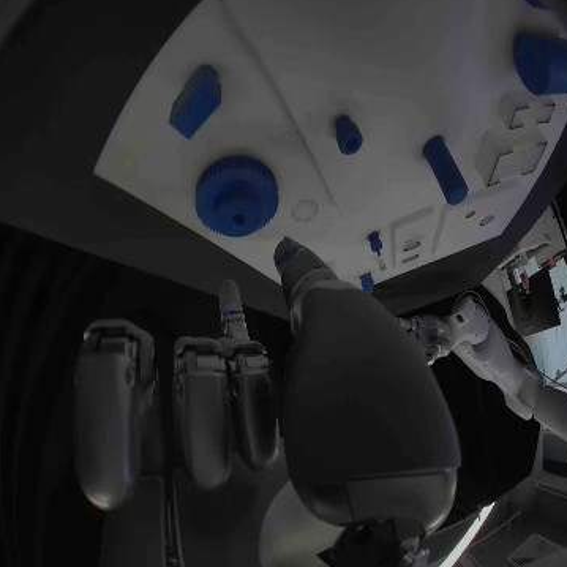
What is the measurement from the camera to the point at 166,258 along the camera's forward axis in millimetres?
208

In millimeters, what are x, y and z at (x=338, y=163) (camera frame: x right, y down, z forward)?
(36, -64, 131)

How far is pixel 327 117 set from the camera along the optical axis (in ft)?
0.340

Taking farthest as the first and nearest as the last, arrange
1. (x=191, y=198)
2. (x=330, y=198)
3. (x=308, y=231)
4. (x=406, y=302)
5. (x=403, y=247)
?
1. (x=406, y=302)
2. (x=403, y=247)
3. (x=308, y=231)
4. (x=330, y=198)
5. (x=191, y=198)

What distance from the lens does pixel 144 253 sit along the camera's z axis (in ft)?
0.628

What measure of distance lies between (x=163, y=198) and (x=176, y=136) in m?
0.048

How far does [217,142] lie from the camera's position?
12.0 centimetres

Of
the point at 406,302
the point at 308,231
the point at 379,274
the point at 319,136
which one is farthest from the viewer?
the point at 406,302

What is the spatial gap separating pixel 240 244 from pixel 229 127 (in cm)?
10.9

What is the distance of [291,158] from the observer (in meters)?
0.141

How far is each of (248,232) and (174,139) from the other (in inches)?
3.15

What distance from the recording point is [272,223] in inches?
7.67

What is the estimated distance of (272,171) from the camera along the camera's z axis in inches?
5.81

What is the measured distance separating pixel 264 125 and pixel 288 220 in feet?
0.281

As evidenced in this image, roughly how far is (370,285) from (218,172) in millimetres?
276

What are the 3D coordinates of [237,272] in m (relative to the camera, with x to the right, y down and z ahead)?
(-0.057, -0.011, 0.264)

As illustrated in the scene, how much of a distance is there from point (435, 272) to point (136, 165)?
50.6 centimetres

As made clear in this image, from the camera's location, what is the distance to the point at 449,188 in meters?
0.107

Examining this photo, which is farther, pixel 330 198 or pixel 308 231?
pixel 308 231

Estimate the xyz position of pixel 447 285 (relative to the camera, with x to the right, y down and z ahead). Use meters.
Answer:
(0.458, -0.009, 0.491)

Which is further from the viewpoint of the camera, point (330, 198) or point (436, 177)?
point (330, 198)

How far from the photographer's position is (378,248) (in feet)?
0.770

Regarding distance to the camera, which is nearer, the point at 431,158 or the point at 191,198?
the point at 431,158
